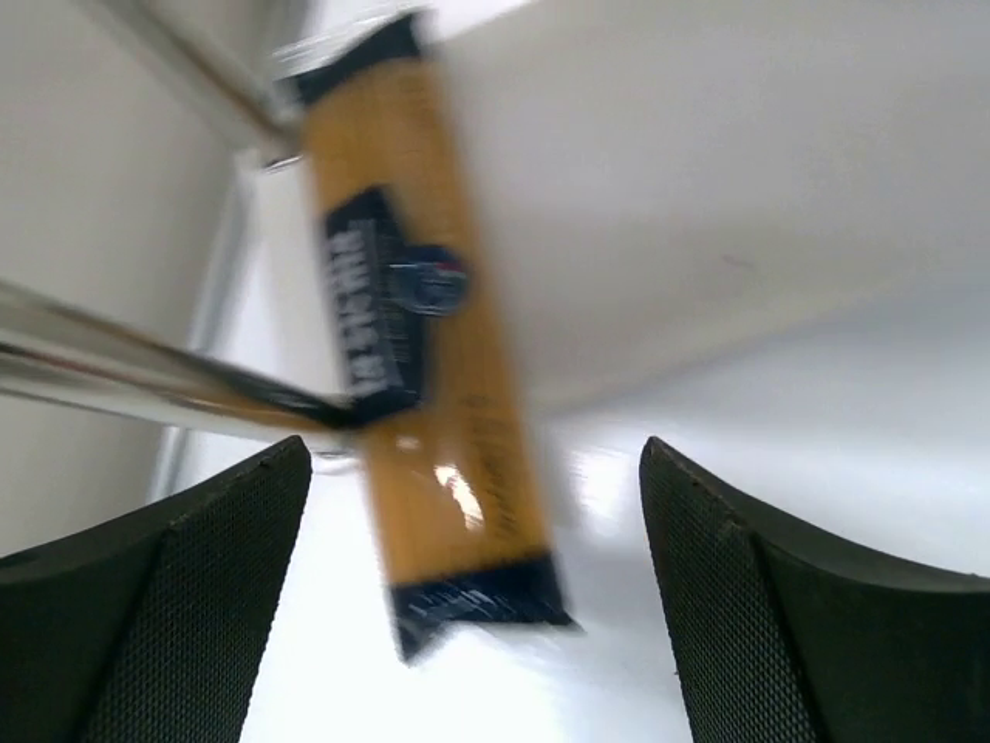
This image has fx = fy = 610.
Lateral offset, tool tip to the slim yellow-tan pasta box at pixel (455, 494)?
Left 1.0 centimetres.
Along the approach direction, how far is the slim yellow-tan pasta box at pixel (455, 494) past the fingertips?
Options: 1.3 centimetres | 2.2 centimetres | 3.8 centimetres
3.8 centimetres
